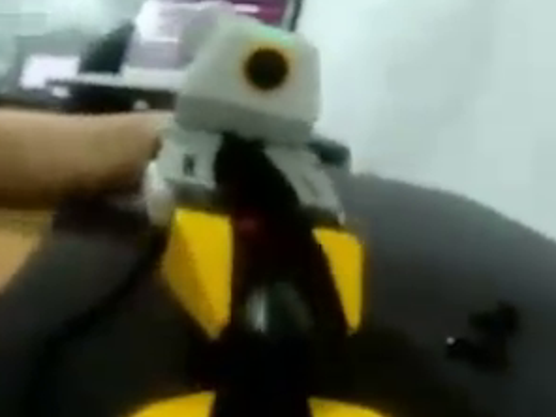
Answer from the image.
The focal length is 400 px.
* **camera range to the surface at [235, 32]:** 8 inches
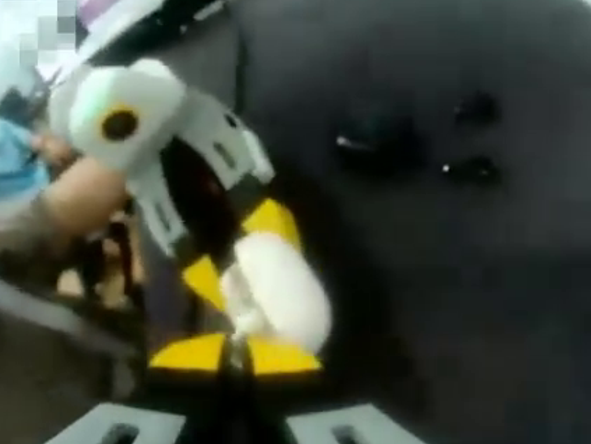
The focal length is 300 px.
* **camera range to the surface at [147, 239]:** 9 inches
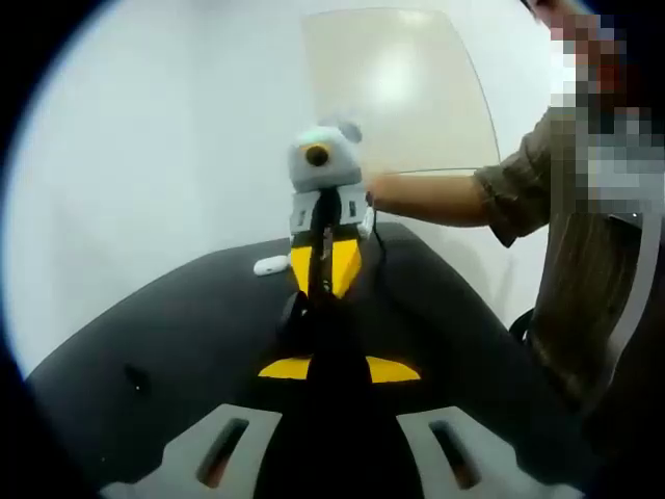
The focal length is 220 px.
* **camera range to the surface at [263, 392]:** 3 inches
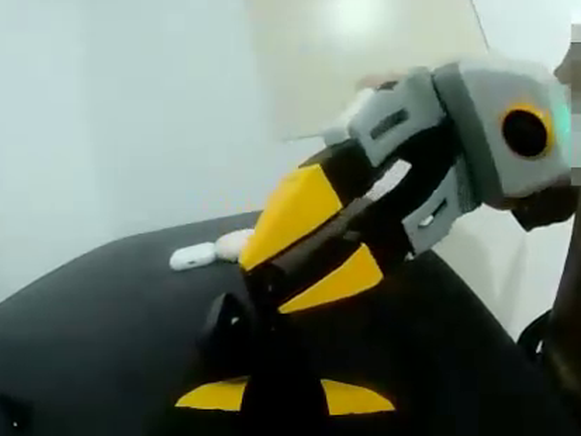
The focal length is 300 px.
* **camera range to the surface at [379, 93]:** 5 inches
